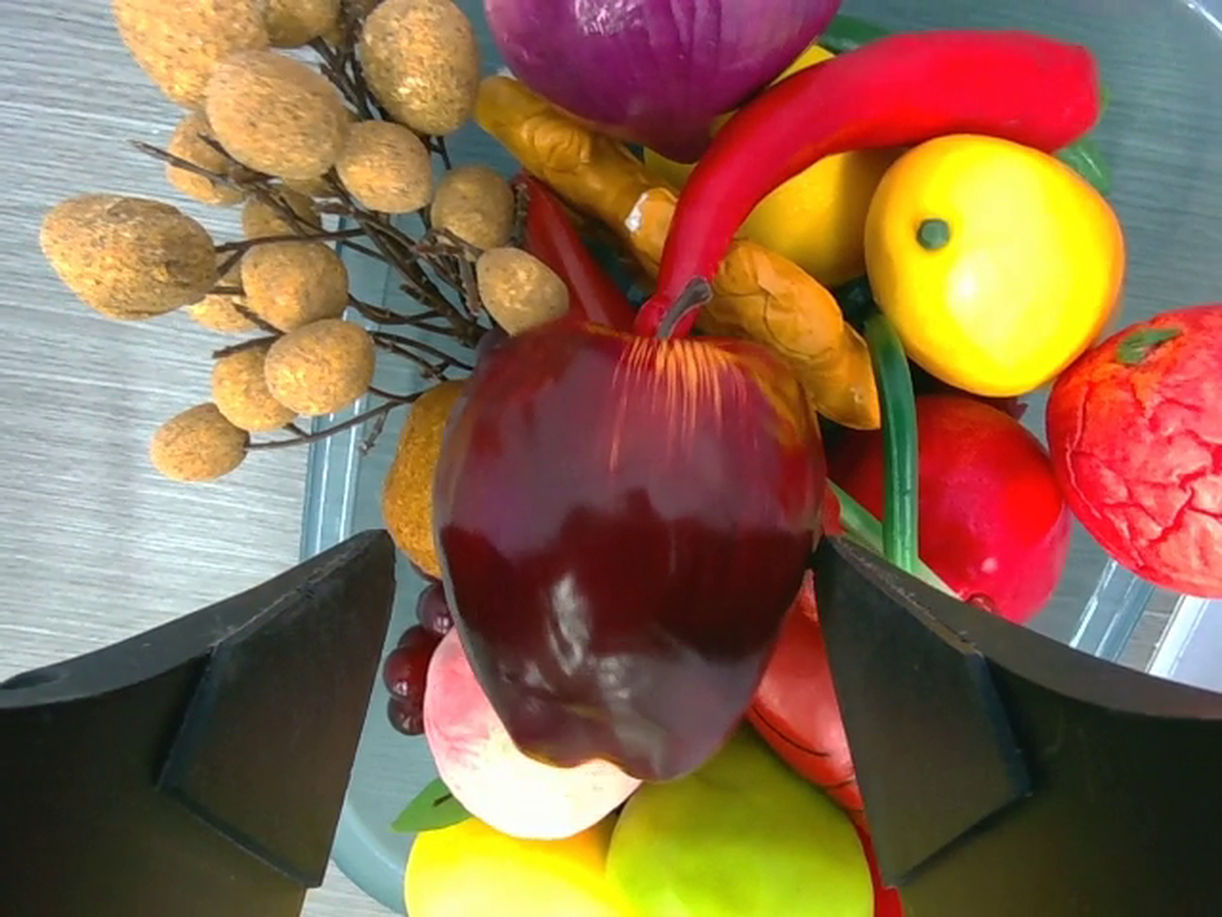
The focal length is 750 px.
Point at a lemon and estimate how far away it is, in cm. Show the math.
Position in the image: (984, 258)
Opposite edges: (899, 157), (1078, 356)
Apparent size = √((1078 - 899)² + (356 - 157)²) = 268 px
Actual size ≈ 6.5 cm
Depth = focal length × actual size / apparent size = 750 × 6.5 / 268 = 18.2 cm
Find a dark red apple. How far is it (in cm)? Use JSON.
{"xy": [621, 535], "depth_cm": 11.4}
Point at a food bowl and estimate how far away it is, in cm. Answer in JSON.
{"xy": [325, 497], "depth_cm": 22.2}
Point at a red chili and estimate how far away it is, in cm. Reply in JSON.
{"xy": [860, 115], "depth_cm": 16.8}
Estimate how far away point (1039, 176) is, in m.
0.167
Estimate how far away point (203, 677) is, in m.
0.080
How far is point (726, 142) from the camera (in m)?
0.157
